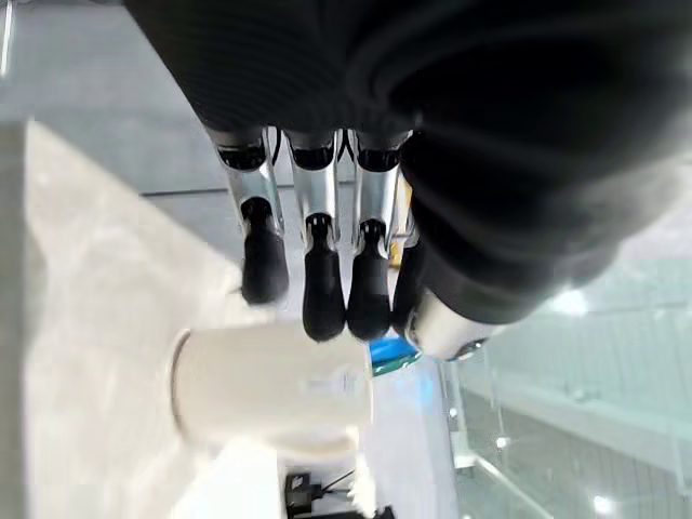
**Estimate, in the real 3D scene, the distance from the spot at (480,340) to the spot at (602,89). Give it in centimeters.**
7.1 centimeters

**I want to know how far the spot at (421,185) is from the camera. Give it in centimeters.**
It's about 6.9 centimeters away.

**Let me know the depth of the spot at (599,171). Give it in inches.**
Its depth is about 1.9 inches.

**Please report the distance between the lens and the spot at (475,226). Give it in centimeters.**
I'd estimate 6.4 centimeters.

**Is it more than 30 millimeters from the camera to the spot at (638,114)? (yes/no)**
Yes.

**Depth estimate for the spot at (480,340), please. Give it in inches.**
It's about 3.9 inches away.

